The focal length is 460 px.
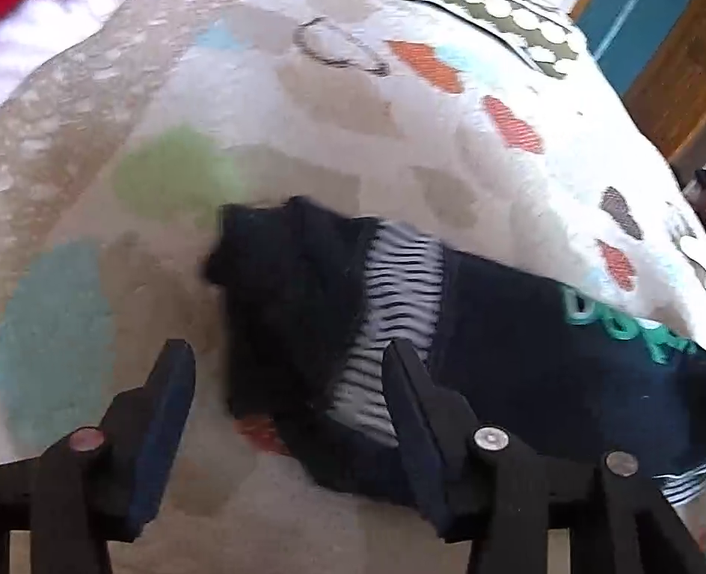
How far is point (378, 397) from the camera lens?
20.2 cm

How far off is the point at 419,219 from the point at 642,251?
0.315 m

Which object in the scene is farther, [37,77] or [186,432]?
[37,77]

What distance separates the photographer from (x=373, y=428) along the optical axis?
0.193 metres

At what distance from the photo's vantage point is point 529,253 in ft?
1.138

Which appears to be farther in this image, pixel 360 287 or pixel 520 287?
pixel 520 287

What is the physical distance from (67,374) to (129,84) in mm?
215

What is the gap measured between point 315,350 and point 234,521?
80 millimetres

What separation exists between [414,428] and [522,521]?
3.4 cm

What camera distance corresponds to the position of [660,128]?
2300 mm

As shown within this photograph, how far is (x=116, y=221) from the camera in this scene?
209 mm

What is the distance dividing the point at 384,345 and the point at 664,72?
10.985 ft

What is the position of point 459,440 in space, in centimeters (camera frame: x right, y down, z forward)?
(2.0, 2.9, 8.2)

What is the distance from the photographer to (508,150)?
16.84 inches

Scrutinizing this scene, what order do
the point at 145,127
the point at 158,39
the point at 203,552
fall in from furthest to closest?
the point at 158,39 → the point at 145,127 → the point at 203,552

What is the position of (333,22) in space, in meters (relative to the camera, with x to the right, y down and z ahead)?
(-0.015, -0.300, 0.465)

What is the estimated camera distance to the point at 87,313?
0.176 metres

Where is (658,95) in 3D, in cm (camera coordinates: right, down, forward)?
(211.5, -117.0, 239.8)

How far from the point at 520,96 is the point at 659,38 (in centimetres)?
317.3

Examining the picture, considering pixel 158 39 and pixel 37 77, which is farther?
pixel 158 39

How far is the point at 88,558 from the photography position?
0.048 metres

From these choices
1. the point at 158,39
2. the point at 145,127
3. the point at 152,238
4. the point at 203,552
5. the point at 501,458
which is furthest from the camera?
the point at 158,39

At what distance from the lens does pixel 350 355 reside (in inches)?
7.93
